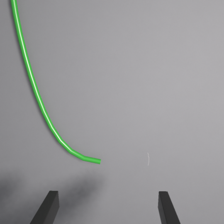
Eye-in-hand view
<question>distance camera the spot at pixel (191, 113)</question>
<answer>0.243 meters</answer>
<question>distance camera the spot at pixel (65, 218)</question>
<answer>0.279 meters</answer>
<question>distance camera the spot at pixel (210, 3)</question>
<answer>0.217 meters</answer>
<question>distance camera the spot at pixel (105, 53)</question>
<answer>0.232 meters</answer>
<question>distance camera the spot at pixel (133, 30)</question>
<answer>0.226 meters</answer>
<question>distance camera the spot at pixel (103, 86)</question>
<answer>0.240 meters</answer>
